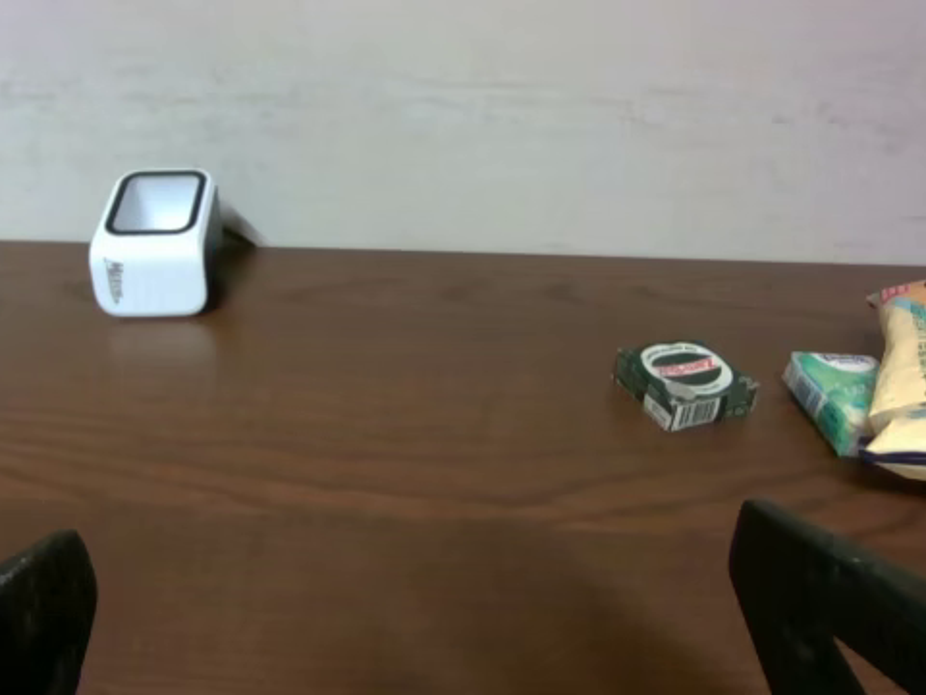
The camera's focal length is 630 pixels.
How far should you strafe to line up with the small green box at (678, 377) (mm)? No need to be exact. Number only. Count right as positive. +173
If we only count the gripper's forward direction, how far is the green packet at (832, 379) from the fingertips (mm)? No need to be exact. Number only. 266
From the jaws, how far left or right is the green packet at (832, 379) (mm)? No need to be exact. Number only. Use signs: + is right. +264
Along the direction of approach, how far does the small green box at (678, 377) lie ahead of the tips (mm)? No need to be exact. Number only. 273
